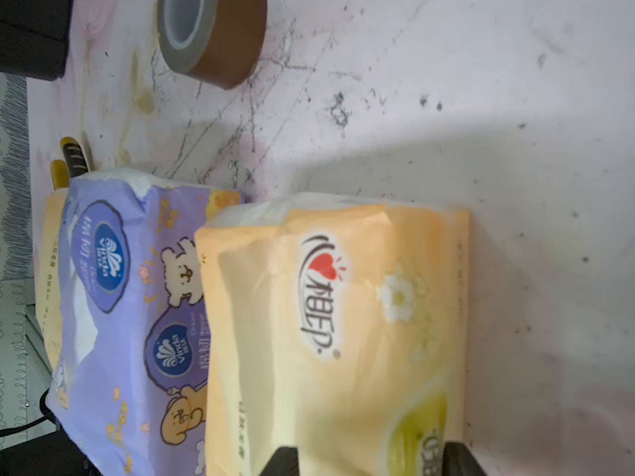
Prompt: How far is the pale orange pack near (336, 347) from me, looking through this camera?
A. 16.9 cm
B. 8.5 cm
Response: B.

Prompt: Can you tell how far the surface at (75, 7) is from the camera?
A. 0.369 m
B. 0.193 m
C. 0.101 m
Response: A.

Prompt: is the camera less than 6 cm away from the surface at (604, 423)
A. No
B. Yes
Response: A.

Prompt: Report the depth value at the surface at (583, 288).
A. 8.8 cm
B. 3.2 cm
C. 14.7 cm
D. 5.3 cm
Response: A.

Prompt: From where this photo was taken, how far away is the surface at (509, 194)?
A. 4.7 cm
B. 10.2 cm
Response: B.

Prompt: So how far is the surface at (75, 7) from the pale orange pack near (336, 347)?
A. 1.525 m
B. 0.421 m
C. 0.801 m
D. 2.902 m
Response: B.

